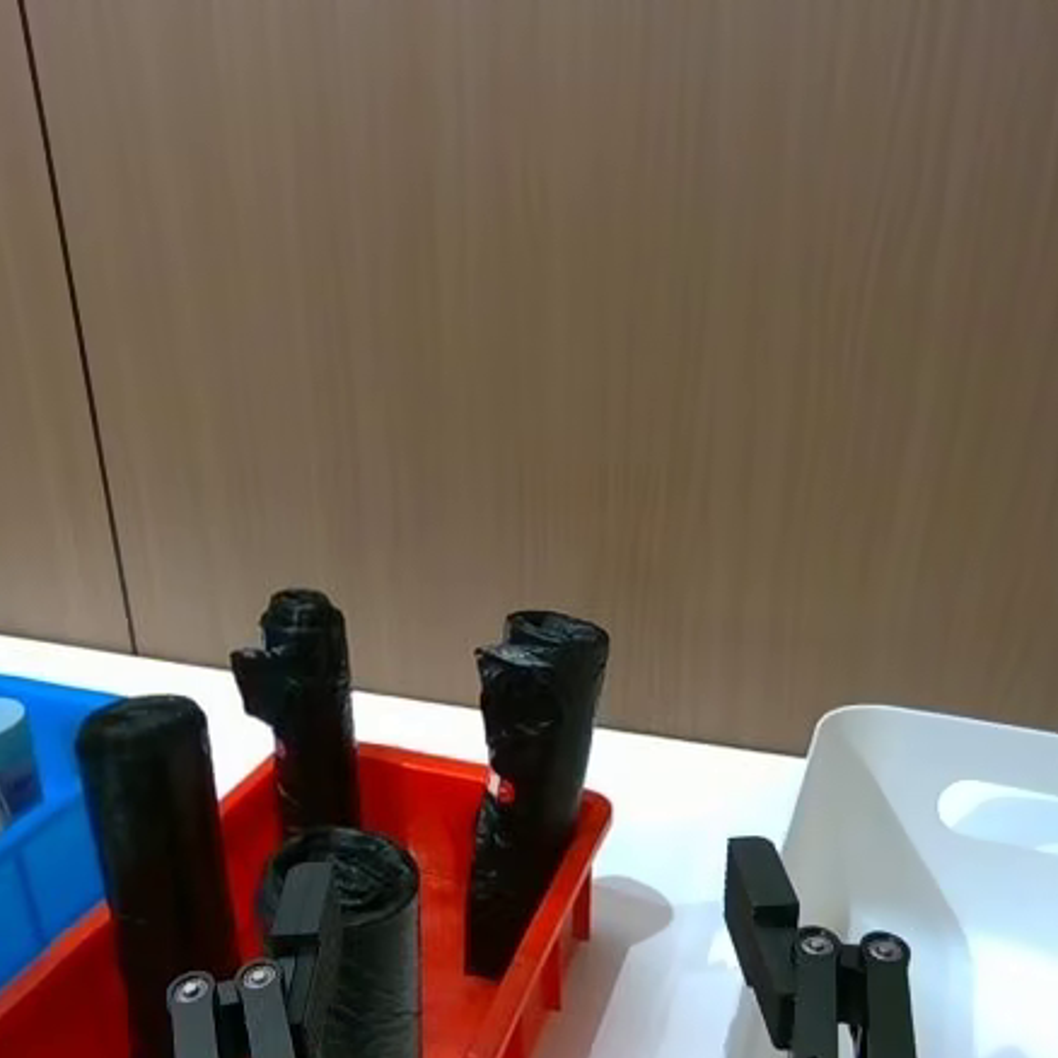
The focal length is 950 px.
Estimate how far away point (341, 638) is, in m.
0.442
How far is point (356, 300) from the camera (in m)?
0.597
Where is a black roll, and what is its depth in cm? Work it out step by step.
Pixel: (146, 774)
Edge pixels: (107, 902), (226, 881)
Span in pixels = √((226 − 107)² + (902 − 881)²) = 121 px
Real span ≈ 4.2 cm
Distance = focal length × real span / span in pixels = 950 × 4.2 / 121 = 33.0 cm
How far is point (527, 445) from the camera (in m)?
0.596
